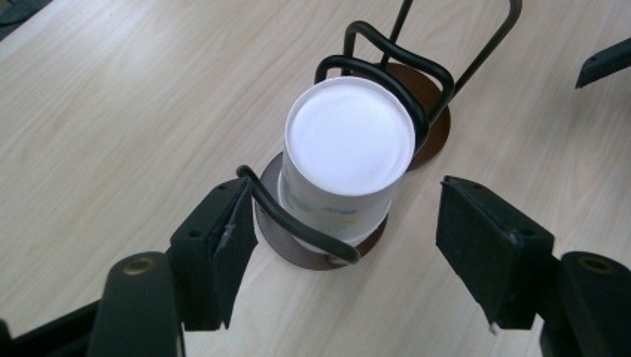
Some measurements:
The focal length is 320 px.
Compute the depth of the point at (526, 226) in camera coordinates. Give it in inches. Just the number.
2.8
What is the distance between the camera and the point at (429, 173) (inches)? Just the number.
11.0
Estimate the distance from the camera to the point at (337, 170). Give it in inches. Just the number.
5.1
